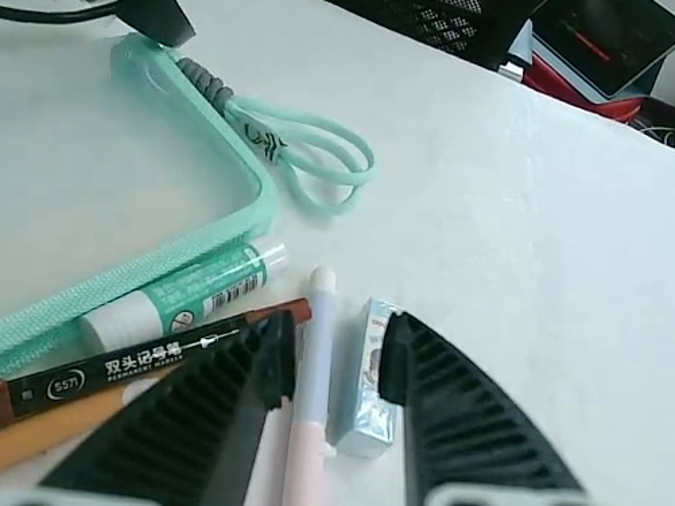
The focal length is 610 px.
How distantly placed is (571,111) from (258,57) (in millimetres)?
237

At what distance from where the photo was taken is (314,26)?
0.404 meters

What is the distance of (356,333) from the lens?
0.818 feet

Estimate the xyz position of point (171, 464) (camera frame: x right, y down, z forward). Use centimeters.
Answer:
(-2.3, 2.9, 8.5)

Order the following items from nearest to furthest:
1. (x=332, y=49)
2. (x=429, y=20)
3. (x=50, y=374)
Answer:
(x=50, y=374), (x=332, y=49), (x=429, y=20)

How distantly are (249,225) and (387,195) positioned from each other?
0.308 ft

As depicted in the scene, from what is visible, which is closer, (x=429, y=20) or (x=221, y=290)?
(x=221, y=290)

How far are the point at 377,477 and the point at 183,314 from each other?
91 millimetres

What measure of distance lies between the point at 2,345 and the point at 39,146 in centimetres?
10.8

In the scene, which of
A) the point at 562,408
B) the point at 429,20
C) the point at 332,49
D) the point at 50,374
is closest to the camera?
the point at 50,374

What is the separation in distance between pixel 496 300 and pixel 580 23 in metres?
1.189

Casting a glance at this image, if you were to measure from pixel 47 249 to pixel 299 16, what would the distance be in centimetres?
25.0

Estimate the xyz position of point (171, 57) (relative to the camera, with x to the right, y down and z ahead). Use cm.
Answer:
(-8.7, -10.4, 31.6)

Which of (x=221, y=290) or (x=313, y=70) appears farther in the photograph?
(x=313, y=70)

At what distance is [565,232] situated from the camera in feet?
1.158

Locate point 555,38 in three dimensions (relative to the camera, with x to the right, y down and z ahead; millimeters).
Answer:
(469, -463, 1309)

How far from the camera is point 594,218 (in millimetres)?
372

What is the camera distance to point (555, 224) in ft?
1.164

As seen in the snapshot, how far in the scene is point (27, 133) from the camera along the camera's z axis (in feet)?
0.866

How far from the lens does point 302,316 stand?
0.790ft

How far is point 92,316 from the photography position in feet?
0.662

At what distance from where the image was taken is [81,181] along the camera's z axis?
25.8cm
